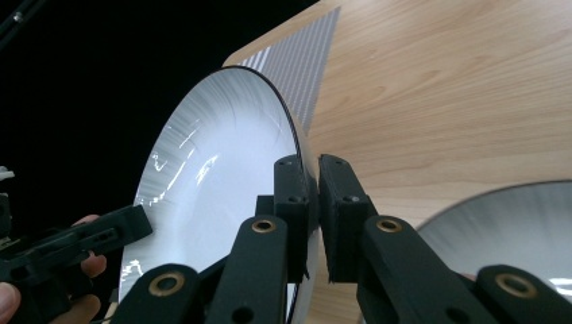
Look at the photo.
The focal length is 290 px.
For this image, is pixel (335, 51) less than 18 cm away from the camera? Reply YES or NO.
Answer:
NO.
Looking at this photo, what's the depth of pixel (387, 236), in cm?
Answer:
6.7
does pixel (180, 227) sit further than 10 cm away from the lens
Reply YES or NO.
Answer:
YES.
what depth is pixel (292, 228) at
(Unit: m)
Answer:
0.076
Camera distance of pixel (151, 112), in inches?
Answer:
40.7
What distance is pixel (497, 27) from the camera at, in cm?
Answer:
24.1
